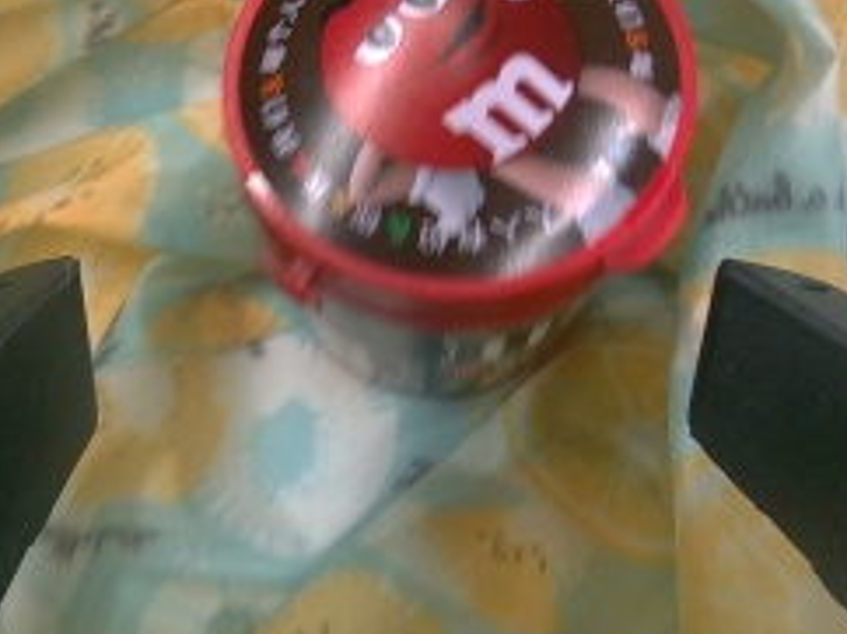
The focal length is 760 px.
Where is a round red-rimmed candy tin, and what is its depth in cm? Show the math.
Pixel: (460, 68)
Edges: (236, 148), (684, 148)
Size in the image = 684 − 236 = 448 px
Real size ≈ 5.8 cm
Distance from the camera = focal length × real size ÷ size in the image = 760 × 5.8 ÷ 448 = 9.8 cm
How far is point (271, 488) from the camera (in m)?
0.158
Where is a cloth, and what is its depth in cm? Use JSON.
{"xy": [341, 558], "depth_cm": 13.4}
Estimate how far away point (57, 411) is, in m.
0.092
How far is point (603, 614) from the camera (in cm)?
13.8
